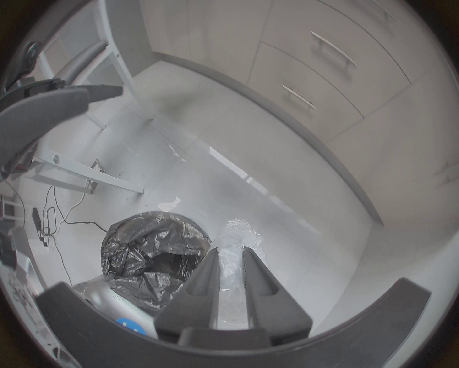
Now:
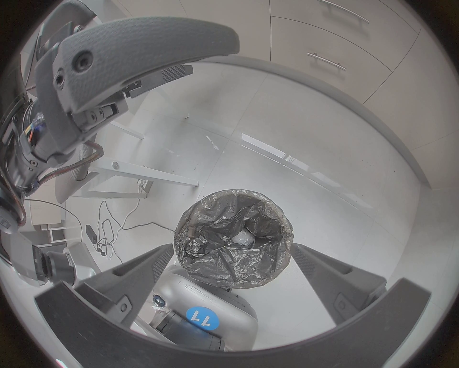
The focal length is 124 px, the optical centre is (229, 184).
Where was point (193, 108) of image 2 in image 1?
[160, 111]
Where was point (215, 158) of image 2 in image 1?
[166, 169]
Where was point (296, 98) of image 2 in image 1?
[262, 127]
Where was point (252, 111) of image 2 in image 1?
[215, 130]
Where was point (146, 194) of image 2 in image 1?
[92, 190]
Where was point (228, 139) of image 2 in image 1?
[184, 152]
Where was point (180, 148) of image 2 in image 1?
[135, 150]
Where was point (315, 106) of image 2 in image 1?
[279, 139]
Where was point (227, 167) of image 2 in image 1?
[176, 182]
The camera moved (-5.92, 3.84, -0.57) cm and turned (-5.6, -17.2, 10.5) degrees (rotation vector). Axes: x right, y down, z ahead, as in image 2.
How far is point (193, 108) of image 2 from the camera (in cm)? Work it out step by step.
In image 1: (160, 111)
Lens distortion: too large to triangulate
Estimated depth ≈ 59.1 cm
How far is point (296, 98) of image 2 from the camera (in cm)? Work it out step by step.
In image 1: (262, 127)
Lens distortion: too large to triangulate
Estimated depth ≈ 47.9 cm
